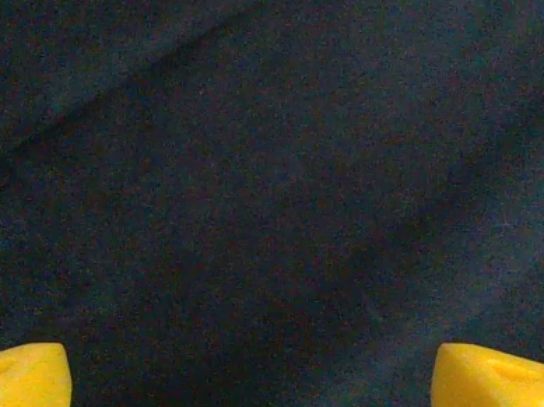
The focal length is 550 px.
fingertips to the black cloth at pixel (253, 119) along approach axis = 66 millimetres
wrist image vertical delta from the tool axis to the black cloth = up: 22 millimetres
